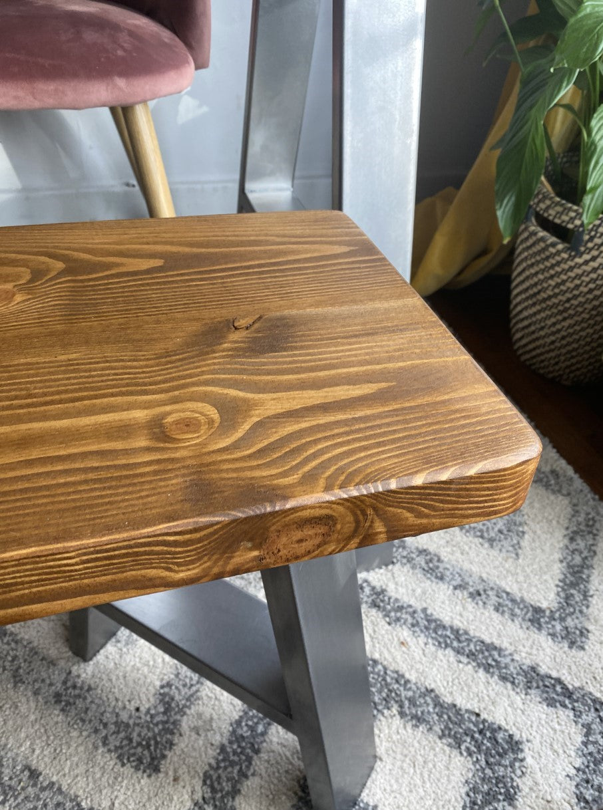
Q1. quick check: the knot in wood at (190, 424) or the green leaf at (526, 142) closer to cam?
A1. The knot in wood.

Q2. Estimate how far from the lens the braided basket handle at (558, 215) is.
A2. 118.4 cm.

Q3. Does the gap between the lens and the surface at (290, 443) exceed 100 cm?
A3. Nope.

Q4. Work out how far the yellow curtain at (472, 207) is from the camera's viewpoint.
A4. 142.4 cm.

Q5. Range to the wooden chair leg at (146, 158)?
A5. 115.9 cm.

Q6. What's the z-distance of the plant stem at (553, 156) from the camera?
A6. 120.9 cm.

